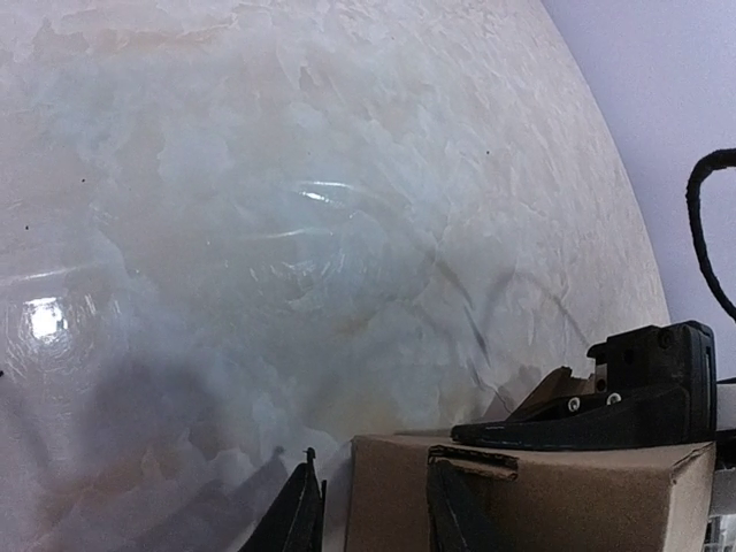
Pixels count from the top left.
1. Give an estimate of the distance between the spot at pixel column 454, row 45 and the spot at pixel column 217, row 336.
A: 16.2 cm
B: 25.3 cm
B
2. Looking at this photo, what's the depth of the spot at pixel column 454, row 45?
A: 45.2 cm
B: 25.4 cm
B
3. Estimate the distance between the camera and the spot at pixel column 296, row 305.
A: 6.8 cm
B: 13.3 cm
B
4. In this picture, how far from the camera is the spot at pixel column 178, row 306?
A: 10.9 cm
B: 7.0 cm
A
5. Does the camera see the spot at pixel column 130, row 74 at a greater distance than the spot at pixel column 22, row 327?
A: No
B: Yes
B
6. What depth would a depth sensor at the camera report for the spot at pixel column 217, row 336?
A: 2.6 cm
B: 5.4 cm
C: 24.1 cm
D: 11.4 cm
D
